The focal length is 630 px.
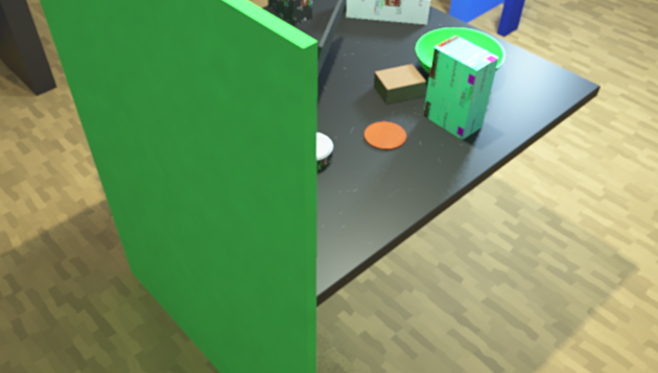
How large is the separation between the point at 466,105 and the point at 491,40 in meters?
0.303

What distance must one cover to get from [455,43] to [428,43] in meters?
0.247

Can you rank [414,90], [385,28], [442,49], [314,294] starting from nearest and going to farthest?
[314,294], [442,49], [414,90], [385,28]

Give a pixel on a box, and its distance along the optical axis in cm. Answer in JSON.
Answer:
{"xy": [289, 0], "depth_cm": 158.0}

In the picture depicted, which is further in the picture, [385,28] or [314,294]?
[385,28]

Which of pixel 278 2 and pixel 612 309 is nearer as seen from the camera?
pixel 278 2

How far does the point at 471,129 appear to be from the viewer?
51.29 inches

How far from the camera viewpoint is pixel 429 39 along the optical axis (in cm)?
149.0

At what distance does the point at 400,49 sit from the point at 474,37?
0.567 ft

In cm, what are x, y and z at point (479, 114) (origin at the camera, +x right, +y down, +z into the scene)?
(30.3, -14.5, 129.2)

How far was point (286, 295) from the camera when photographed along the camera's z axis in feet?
3.371

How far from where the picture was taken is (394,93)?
1371 millimetres

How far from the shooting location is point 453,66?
1224 millimetres

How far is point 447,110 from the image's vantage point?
1293 mm

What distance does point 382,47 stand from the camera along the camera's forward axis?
1546 mm

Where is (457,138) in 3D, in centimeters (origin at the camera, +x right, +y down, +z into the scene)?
(26.3, -9.8, 130.5)

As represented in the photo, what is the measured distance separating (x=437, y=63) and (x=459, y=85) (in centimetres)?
6.3

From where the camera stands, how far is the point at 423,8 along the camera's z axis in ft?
5.234
